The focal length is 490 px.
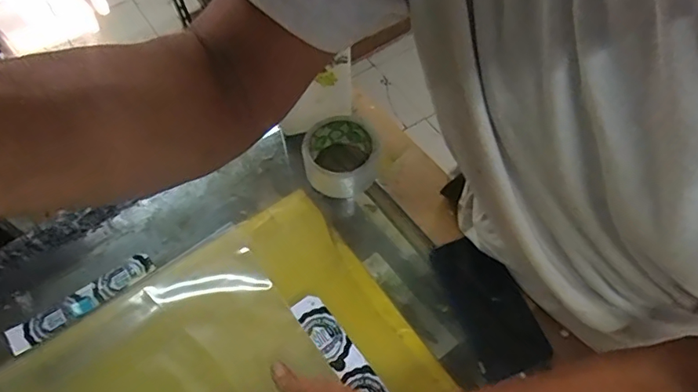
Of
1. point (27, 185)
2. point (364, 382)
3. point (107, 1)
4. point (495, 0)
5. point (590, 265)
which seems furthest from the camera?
point (107, 1)

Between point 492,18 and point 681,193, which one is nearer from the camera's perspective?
point 681,193

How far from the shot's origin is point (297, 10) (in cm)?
26.1

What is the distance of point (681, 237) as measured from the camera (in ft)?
0.78

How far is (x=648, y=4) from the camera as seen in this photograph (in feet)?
0.62

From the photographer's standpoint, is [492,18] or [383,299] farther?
[383,299]

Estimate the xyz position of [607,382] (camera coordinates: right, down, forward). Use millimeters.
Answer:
(181, 131, 343)

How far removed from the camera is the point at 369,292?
0.58m

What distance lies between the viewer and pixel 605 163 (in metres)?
0.25

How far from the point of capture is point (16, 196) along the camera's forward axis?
19.3 centimetres

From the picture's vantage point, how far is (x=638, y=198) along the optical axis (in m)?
0.24

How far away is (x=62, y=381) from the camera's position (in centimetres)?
51.3

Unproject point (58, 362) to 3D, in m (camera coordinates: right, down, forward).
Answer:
(-0.310, 0.178, 0.523)

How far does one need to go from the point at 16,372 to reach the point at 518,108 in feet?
1.82

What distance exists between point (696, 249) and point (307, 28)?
225 mm

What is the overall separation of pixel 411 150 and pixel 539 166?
34.0 centimetres

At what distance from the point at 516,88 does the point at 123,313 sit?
473 mm

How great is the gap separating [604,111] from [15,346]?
57.8cm

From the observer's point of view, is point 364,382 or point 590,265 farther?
point 364,382

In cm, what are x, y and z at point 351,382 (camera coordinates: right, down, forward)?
(0.3, 18.8, 49.2)

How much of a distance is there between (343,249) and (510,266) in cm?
20.4

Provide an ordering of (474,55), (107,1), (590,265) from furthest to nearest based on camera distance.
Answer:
(107,1) > (590,265) > (474,55)

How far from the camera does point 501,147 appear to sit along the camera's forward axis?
1.032 ft
